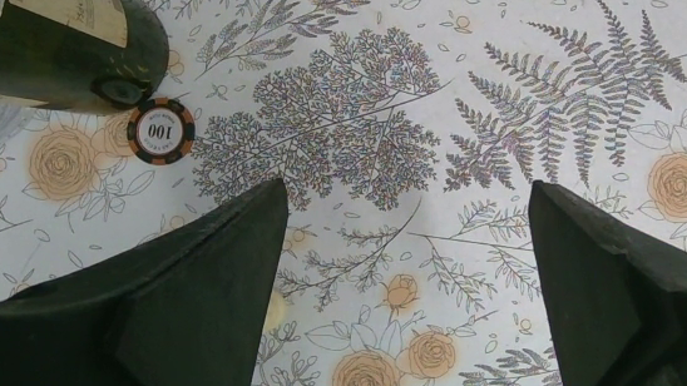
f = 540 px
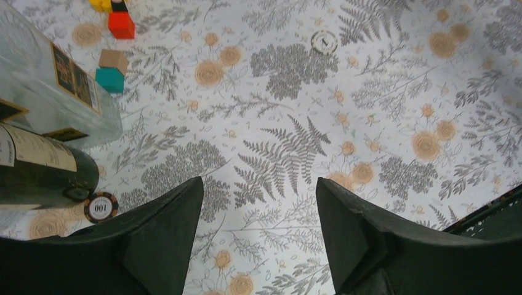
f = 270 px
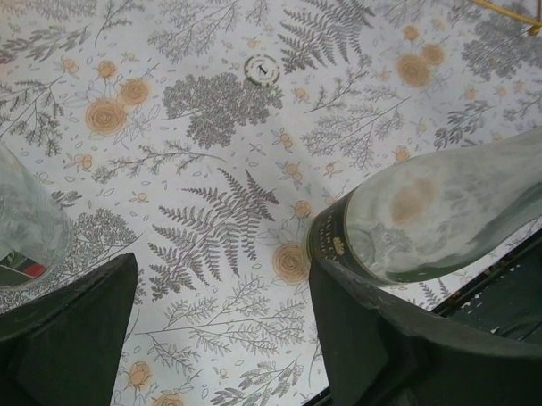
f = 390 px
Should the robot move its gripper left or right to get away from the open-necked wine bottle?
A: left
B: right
A
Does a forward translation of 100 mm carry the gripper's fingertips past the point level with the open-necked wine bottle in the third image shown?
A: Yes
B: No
A
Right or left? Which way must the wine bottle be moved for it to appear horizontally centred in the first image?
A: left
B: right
B
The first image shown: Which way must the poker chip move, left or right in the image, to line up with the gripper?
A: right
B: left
A
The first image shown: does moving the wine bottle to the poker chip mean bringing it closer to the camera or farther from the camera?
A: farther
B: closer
A
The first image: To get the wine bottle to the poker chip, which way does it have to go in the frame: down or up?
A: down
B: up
A
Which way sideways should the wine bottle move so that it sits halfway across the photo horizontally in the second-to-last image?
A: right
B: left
A
